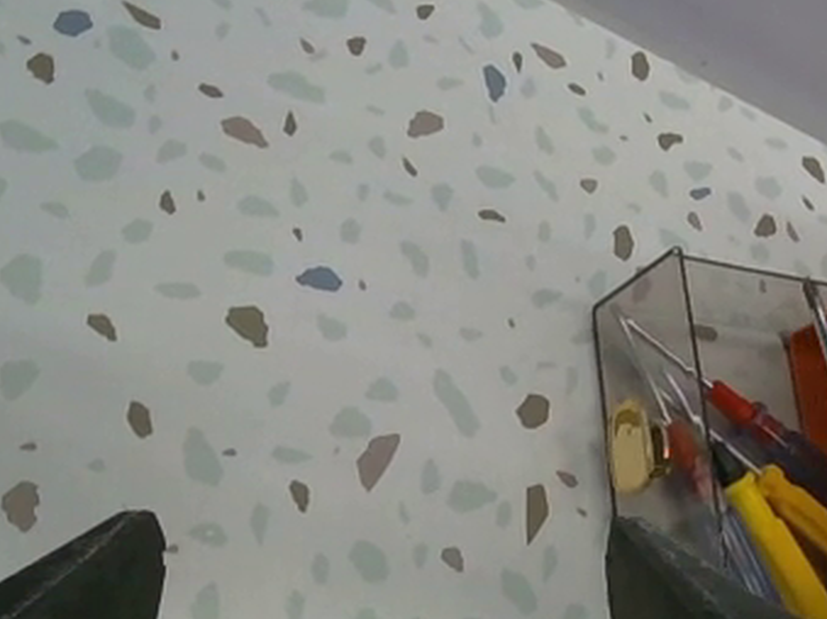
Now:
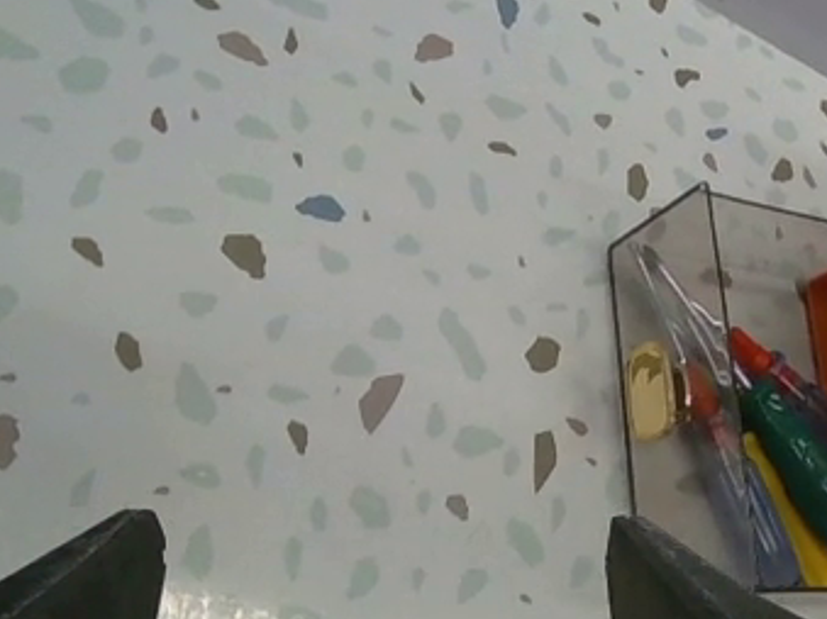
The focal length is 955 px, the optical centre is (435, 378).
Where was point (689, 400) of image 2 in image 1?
[667, 454]
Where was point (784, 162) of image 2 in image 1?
[767, 218]
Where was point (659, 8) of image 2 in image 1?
[642, 76]
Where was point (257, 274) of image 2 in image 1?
[260, 342]
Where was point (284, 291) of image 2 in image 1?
[285, 358]
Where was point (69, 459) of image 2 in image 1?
[85, 521]
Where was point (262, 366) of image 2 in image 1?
[265, 430]
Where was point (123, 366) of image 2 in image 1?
[135, 433]
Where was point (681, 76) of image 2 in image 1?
[665, 140]
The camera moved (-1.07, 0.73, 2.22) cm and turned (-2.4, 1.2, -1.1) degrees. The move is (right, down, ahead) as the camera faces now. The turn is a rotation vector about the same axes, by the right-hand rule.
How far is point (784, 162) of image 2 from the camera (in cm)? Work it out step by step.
Match in image 1: (767, 218)
Lens distortion: small
Without the rotation = (767, 218) rotated by (2.4, -1.2, 1.1) degrees = (751, 184)
Disparity in x = 751 - 784 = -33 px
Pixels from centre = 751 - 435 = 316 px
Depth = (focal length * move right - pixels from centre * move ahead) / disparity = (955 * (-1.07) - 316 * 2.22) / (-33) = (-1021.85 - 701.52) / (-33) = -1723.37 / (-33) = 52.2 cm
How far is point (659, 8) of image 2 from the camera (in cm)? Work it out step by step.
Match in image 1: (642, 76)
Lens distortion: small
Without the rotation = (642, 76) rotated by (2.4, -1.2, 1.1) degrees = (630, 37)
Disparity in x = 630 - 659 = -29 px
Pixels from centre = 630 - 435 = 195 px
Depth = (focal length * move right - pixels from centre * move ahead) / disparity = (955 * (-1.07) - 195 * 2.22) / (-29) = (-1021.85 - 432.9) / (-29) = -1454.75 / (-29) = 50.2 cm
